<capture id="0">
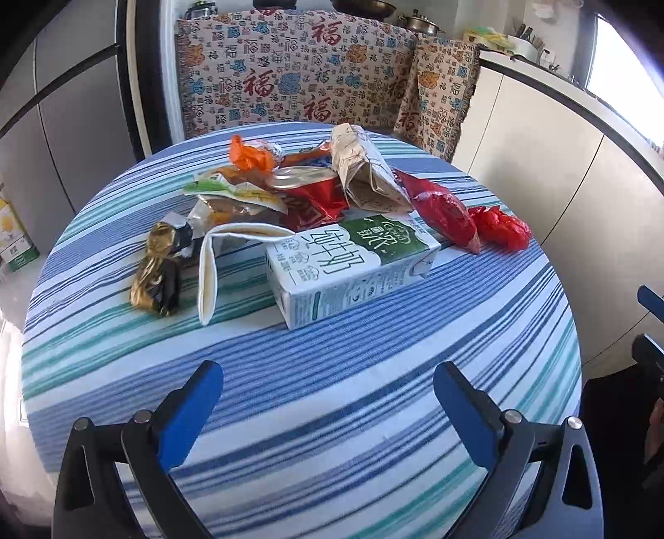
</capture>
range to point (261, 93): 72.0 cm.
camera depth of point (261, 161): 19.5 cm.
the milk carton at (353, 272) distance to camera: 14.4 cm.
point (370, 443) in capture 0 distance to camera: 12.0 cm.
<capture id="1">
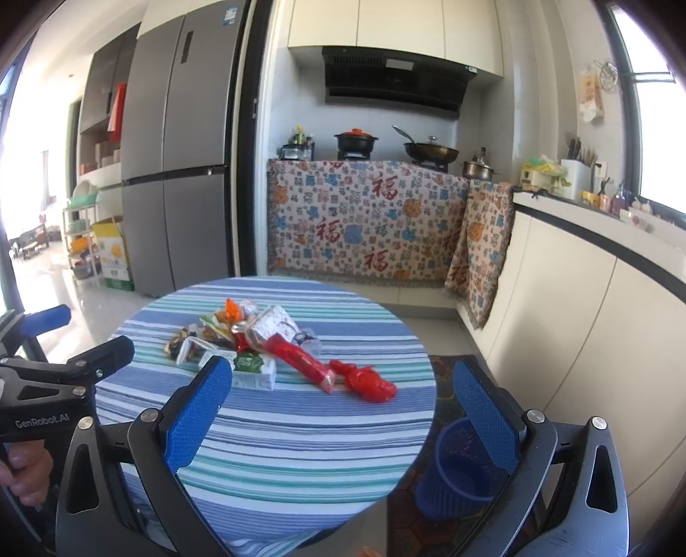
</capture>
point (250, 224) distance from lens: 114.0 cm.
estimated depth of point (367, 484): 23.1 cm.
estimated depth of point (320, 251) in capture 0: 15.1 cm.
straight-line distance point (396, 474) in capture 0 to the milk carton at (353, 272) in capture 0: 12.0 cm.
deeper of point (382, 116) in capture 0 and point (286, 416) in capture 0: Point (382, 116) in capture 0.
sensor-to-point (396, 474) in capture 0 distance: 10.9 cm.
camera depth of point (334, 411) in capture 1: 33.5 cm.
